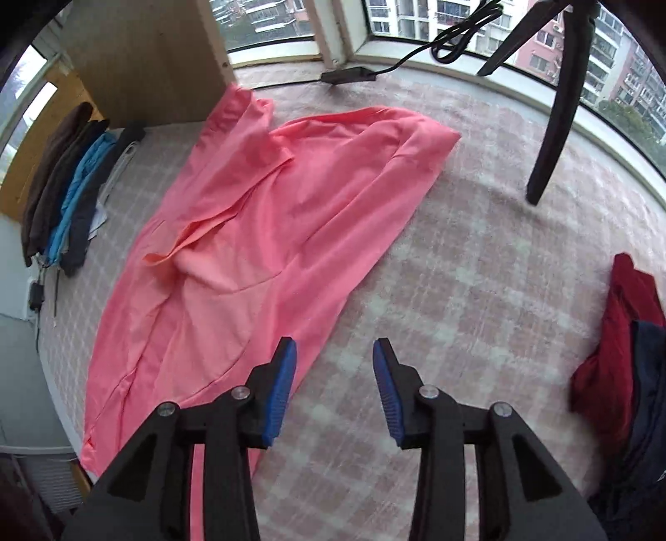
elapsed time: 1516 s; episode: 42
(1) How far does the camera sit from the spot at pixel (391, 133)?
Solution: 16.6 cm.
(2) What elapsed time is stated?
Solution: 1516 s
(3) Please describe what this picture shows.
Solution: Two black grippers with blue-lined tips are positioned over a checked surface on which a pink garment is spread, with piles of other clothing to either side and windows overlooking buildings behind.
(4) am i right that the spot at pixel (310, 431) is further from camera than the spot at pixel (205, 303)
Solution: No.
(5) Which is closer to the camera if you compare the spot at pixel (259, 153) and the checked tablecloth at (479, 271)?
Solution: The checked tablecloth at (479, 271).
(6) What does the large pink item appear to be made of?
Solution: Woven fabric
